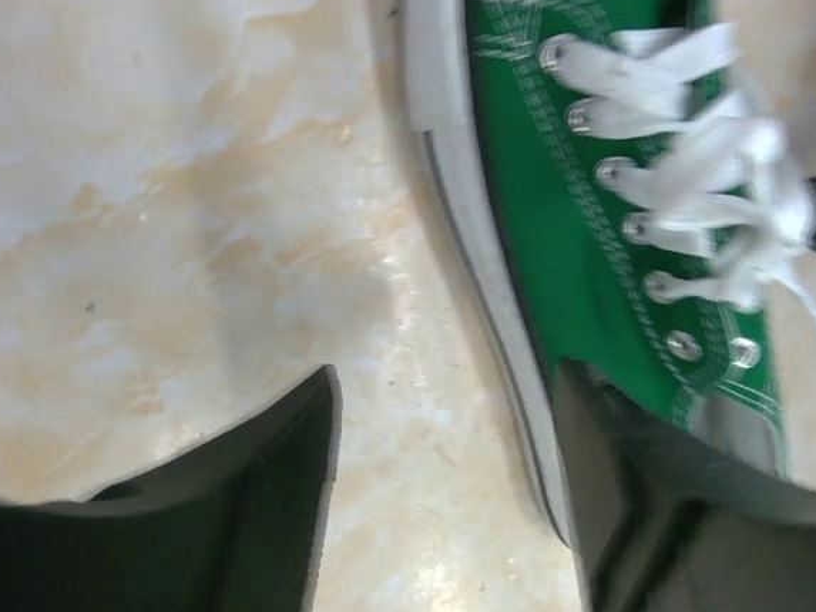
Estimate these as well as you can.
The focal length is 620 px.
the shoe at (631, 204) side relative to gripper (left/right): right
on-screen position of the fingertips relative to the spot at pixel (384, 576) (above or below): above
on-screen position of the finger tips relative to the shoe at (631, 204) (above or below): below
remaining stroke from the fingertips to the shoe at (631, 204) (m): 0.04
